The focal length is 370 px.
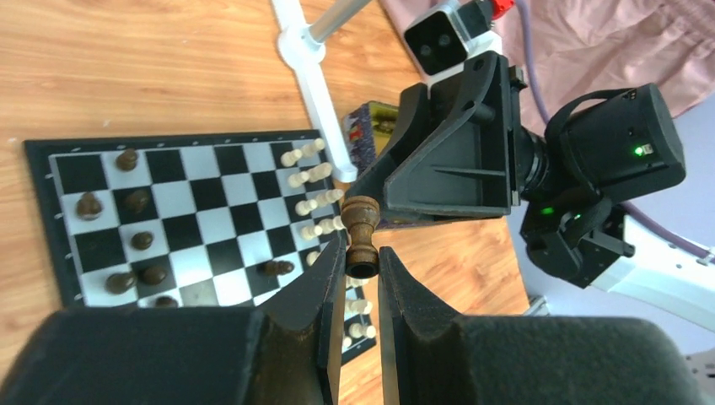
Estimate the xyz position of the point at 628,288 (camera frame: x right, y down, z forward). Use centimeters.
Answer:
(23.3, 7.3, 31.6)

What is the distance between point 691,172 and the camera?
24.32 inches

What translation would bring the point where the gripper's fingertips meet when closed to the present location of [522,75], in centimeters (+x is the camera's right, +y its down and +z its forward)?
(10.1, -10.1, 8.0)

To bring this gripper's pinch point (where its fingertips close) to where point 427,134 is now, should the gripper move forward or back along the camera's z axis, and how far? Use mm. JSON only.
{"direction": "forward", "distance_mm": 104}

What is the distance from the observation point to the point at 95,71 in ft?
1.06

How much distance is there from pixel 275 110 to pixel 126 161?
7.32 inches

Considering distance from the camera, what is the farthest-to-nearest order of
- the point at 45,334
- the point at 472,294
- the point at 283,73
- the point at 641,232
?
1. the point at 472,294
2. the point at 283,73
3. the point at 641,232
4. the point at 45,334

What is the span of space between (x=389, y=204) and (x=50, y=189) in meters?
0.27

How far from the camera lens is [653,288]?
30.4cm

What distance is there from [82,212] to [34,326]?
0.291 ft

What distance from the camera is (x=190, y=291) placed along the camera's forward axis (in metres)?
0.33

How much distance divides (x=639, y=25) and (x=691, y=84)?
0.11 metres

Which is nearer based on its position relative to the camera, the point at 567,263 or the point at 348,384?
the point at 567,263

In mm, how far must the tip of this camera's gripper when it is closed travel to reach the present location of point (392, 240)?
389

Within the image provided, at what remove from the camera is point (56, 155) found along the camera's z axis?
28.2 cm

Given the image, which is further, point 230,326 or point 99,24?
point 99,24

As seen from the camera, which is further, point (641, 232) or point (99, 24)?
point (99, 24)

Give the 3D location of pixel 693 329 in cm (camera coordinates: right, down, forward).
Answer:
(60.5, 22.6, 66.0)

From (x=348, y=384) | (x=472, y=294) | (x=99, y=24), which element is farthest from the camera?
(x=472, y=294)

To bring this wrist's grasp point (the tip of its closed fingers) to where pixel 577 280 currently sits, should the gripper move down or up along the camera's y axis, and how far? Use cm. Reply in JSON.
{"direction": "down", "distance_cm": 4.7}

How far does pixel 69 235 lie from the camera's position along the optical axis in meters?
0.28

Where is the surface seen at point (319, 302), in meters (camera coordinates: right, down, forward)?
(-0.010, 0.022, 0.083)

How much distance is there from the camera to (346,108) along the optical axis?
52.7 cm

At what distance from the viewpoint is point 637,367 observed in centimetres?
3.1

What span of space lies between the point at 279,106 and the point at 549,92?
0.44 meters

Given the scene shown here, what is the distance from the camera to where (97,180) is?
29.6cm

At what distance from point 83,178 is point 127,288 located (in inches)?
3.77
